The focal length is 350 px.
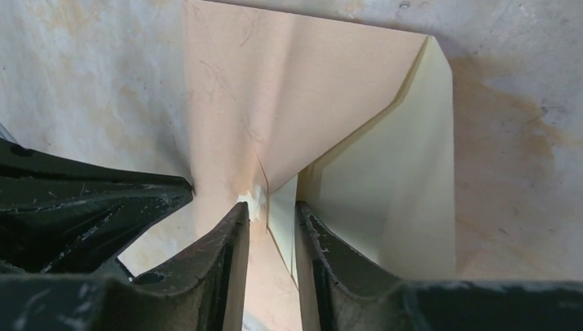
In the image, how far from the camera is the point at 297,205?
144 mm

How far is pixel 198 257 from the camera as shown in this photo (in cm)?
8.7

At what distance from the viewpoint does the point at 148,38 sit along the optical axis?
182 millimetres

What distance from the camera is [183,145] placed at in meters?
0.194

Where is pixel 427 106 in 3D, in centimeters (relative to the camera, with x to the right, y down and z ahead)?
(3.9, -1.7, 10.1)

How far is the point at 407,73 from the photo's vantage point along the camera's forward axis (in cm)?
10.3

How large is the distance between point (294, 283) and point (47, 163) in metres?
0.129

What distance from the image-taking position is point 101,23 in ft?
0.680

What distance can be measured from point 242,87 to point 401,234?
0.085 metres

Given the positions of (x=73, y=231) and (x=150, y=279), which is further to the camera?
(x=73, y=231)

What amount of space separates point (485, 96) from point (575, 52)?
0.066 feet

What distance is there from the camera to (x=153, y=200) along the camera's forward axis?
0.183 meters

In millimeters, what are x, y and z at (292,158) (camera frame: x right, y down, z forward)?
(0, -3, 142)

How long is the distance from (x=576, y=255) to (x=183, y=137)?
0.556 ft

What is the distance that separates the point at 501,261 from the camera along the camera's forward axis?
106mm

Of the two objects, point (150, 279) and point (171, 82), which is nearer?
point (150, 279)

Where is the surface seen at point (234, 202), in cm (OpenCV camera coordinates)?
(-2.9, 1.8, 17.8)

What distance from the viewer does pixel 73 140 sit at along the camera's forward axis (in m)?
0.300

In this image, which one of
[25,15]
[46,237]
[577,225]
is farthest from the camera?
[25,15]

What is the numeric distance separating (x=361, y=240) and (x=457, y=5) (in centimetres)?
8.2

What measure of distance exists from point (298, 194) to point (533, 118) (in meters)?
0.085

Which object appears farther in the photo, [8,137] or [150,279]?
[8,137]

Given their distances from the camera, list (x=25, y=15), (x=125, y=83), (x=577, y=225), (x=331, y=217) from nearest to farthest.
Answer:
1. (x=577, y=225)
2. (x=331, y=217)
3. (x=125, y=83)
4. (x=25, y=15)
